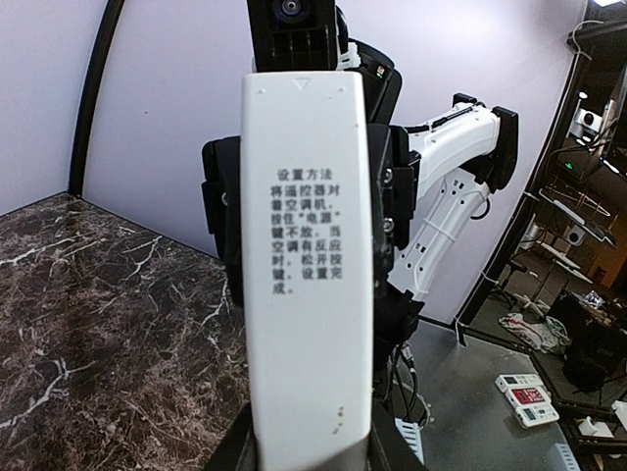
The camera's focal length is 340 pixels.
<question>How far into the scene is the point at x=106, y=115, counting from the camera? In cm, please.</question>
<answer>68.4 cm</answer>
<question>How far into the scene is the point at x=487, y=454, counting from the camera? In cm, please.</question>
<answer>39.1 cm</answer>
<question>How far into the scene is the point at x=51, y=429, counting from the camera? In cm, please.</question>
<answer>23.3 cm</answer>
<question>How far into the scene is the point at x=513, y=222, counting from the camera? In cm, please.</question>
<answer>62.6 cm</answer>
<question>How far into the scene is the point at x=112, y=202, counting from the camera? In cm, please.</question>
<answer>75.1 cm</answer>
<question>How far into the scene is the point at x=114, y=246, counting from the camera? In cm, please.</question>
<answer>56.5 cm</answer>
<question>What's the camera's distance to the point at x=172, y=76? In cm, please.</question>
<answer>63.6 cm</answer>
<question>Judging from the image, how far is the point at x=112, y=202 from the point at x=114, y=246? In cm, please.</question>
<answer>24.7 cm</answer>
